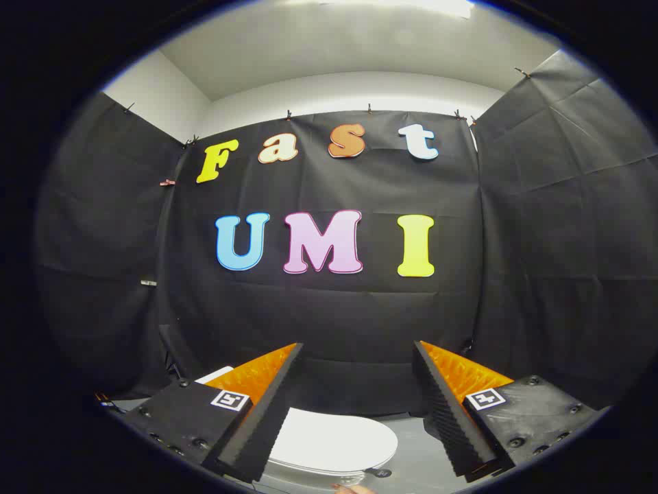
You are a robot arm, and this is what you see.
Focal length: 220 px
**Question:** Give me the range from the camera to the point at (221, 157).
**Answer:** Approx. 129.9 cm

**Question:** Can you tell how far the point at (201, 357) is from the camera?
**Answer:** Approx. 108.7 cm

**Question:** Is the point at (231, 166) set back farther from the camera than the point at (388, 162)?
**Answer:** Yes

**Question:** Which one is more distant from the lens: the point at (332, 206) or the point at (225, 112)?
**Answer:** The point at (225, 112)

**Question:** Measure how far the point at (225, 112) and the point at (332, 206) are from each other.
**Answer:** Approx. 155.5 cm

